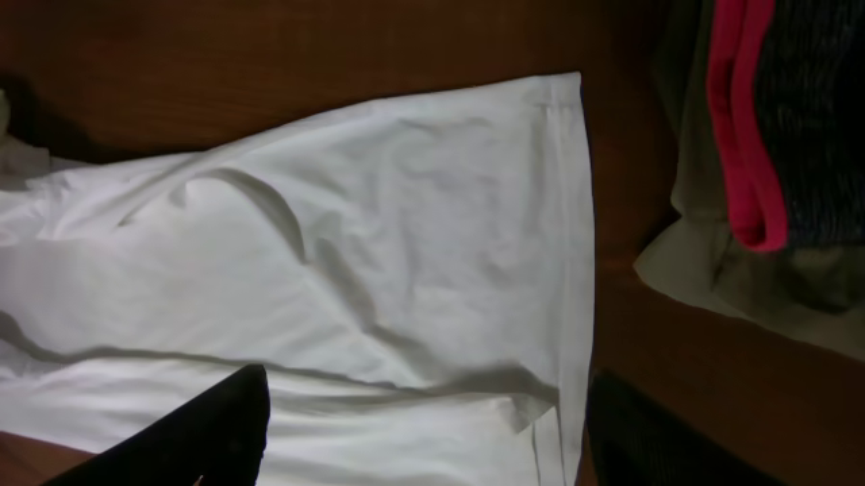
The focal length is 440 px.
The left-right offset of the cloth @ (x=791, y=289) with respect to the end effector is 206 millimetres to the right.
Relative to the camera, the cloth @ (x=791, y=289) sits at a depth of 247 millimetres.
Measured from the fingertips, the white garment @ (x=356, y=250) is 243 millimetres away.
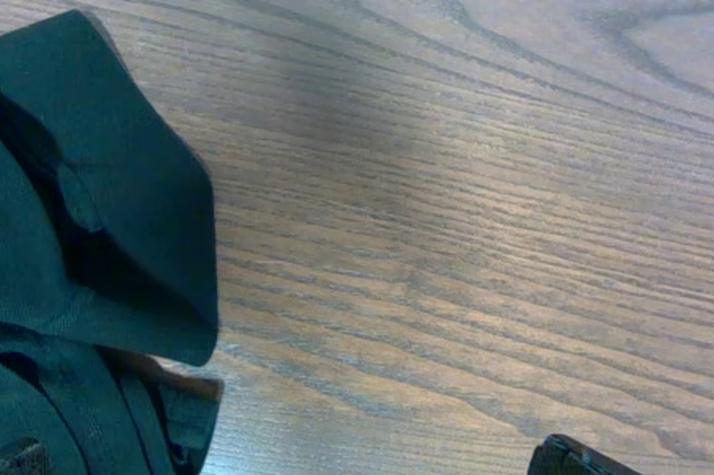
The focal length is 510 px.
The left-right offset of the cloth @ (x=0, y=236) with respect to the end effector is 115 millimetres to the left.
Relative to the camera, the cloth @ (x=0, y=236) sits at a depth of 201 millimetres.
